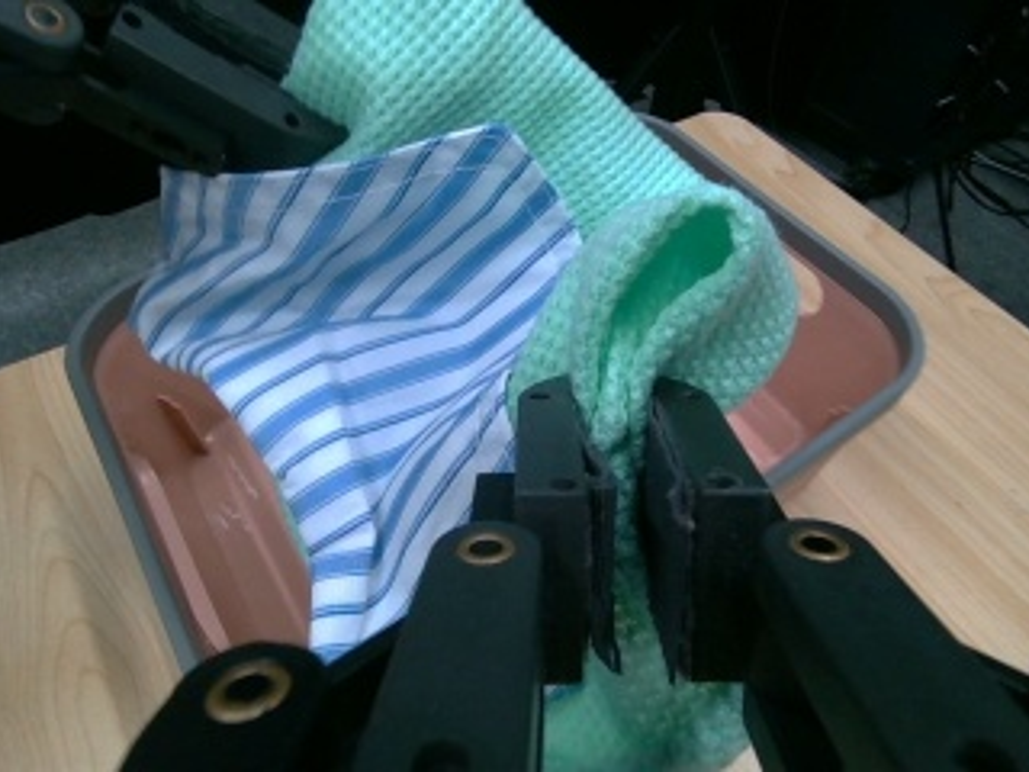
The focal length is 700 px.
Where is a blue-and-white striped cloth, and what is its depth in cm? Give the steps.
Location: (348, 284)
Opposite edges: (240, 419), (574, 232)
Apparent size = √((574 - 240)² + (419 - 232)²) = 383 px
Physical size ≈ 6.4 cm
Distance = focal length × physical size / apparent size = 700 × 6.4 / 383 = 11.7 cm
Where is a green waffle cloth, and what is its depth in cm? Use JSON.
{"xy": [670, 303], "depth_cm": 9.6}
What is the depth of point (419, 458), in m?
0.112
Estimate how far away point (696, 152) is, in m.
0.330
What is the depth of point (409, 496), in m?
0.107
